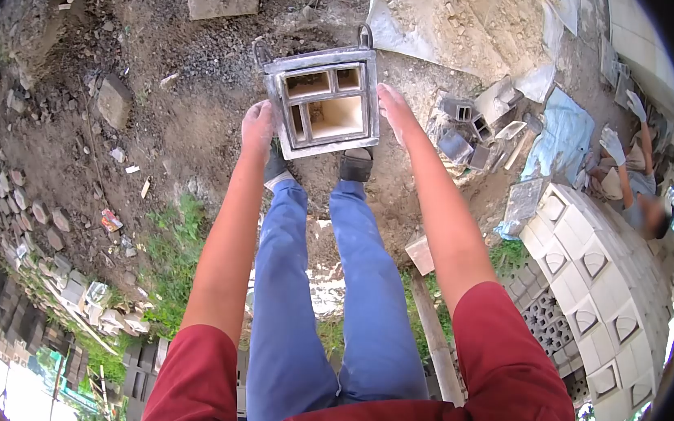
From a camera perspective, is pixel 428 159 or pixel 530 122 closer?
pixel 428 159

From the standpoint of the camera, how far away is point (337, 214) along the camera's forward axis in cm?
82.8

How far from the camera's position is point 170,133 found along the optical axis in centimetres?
76.7

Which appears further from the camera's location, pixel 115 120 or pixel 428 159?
pixel 115 120

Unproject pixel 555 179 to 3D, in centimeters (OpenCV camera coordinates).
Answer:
(126.5, -18.7, 101.7)

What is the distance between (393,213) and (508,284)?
1.110 meters

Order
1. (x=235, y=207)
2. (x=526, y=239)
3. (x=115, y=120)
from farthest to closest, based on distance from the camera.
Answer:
(x=526, y=239)
(x=115, y=120)
(x=235, y=207)

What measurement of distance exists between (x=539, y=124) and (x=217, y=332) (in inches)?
48.57

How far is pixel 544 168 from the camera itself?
94.7 cm

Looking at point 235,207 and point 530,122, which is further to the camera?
point 530,122

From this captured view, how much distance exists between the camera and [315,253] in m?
1.142

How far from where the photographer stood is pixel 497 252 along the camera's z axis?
1370mm

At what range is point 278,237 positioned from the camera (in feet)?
1.996

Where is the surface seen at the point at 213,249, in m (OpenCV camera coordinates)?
(-0.169, 0.053, 0.311)

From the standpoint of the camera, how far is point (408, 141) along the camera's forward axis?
18.02 inches

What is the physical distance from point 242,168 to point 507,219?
1369 millimetres

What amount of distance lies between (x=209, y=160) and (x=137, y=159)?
0.518 metres

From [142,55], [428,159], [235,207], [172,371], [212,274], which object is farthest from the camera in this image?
[142,55]

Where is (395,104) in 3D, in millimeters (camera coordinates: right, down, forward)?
(118, -208, 455)

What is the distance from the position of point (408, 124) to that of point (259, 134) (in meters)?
0.281

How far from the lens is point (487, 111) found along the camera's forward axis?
2.510ft

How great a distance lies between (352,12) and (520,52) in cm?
63.8

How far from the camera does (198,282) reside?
0.288m
